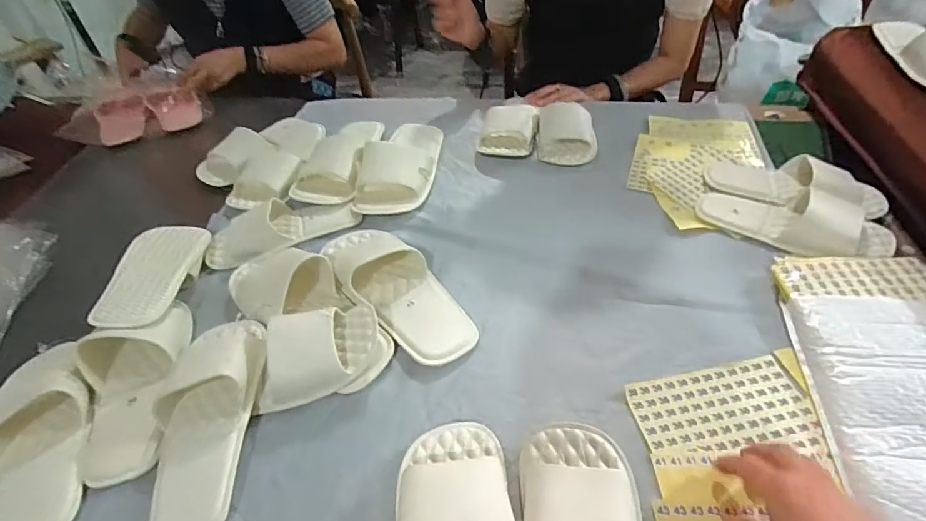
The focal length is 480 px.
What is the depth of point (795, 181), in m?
0.683
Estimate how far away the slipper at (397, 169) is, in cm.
81.9
